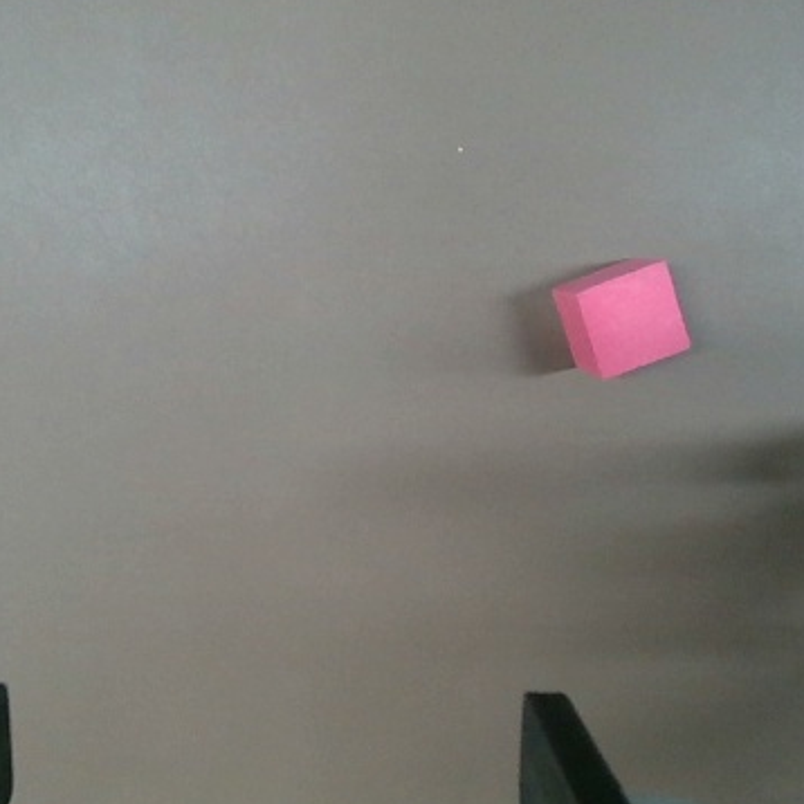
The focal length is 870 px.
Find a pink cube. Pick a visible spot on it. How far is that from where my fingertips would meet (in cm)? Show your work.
Where the fingertips would meet: at (266, 740), depth ≈ 16.4 cm
Pink cube: at (620, 313), depth ≈ 54.6 cm
Forward = object depth − fingertip depth = 54.6 − 16.4 = 38.2 cm
Right of the fingertips ≈ 19.9 cm
Down from the fingertips ≈ -12.4 cm
Distance = √(forward² + right² + down²) = √(38.2² + 19.9² + (-12.4)²) = 44.8 cm
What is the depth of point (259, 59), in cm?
57.8
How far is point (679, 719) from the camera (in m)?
0.663
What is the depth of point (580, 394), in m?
0.617
